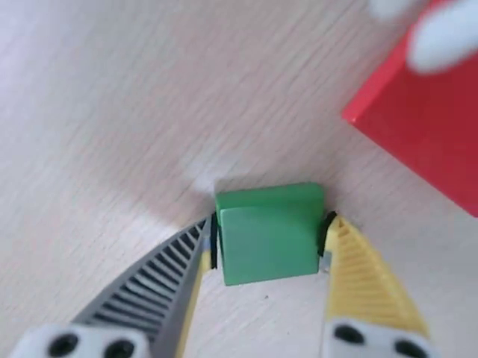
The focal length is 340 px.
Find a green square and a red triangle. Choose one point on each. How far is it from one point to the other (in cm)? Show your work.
Green square: pixel (271, 236), depth ≈ 13.0 cm
Red triangle: pixel (426, 134), depth ≈ 11.1 cm
Difference in the image plane ≈ 6.0 cm
Depth difference = 13.0 − 11.1 = 1.9 cm
Straight-line distance = √(difference in the image plane² + depth difference²) = √(6.0² + 1.9²) = 6.3 cm
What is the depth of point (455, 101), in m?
0.106
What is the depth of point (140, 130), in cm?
11.8
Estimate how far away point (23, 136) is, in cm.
11.3
